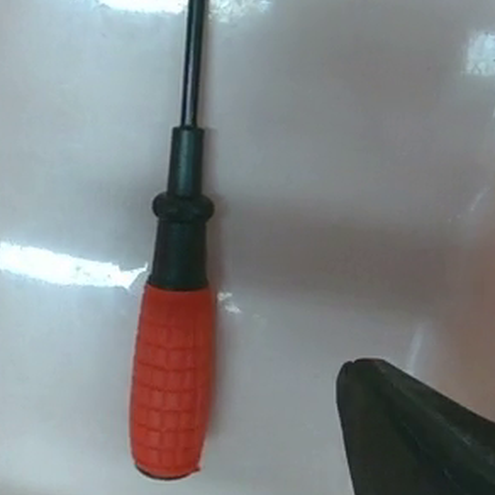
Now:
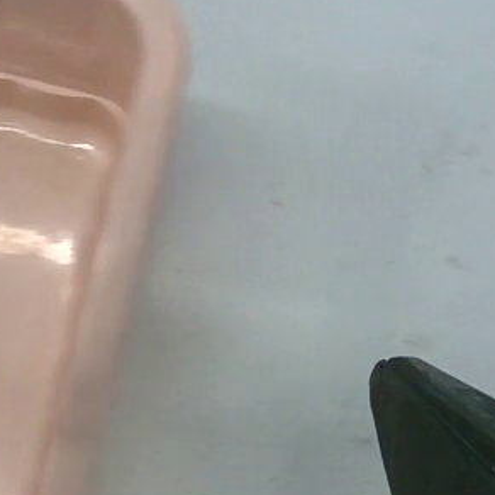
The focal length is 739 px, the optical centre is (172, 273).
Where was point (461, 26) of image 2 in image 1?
out of view
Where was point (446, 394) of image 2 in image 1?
on the gripper
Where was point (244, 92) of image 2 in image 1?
out of view
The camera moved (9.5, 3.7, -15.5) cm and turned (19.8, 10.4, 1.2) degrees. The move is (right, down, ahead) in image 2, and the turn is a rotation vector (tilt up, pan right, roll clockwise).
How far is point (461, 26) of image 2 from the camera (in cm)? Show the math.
In image 1: out of view, so can't triangulate
Depth by eye ≈ 37.0 cm
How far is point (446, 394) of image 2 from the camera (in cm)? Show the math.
In image 1: it moves with the camera, so can't triangulate
Depth by eye ≈ 11.3 cm
